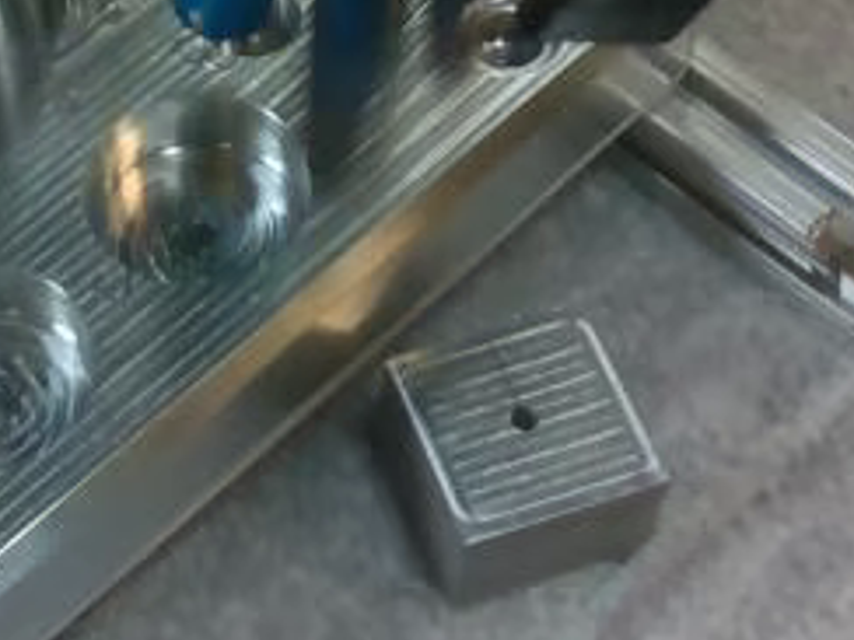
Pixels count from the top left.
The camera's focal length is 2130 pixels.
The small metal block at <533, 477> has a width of 46 millimetres.
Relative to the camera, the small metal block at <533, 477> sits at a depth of 377 millimetres.
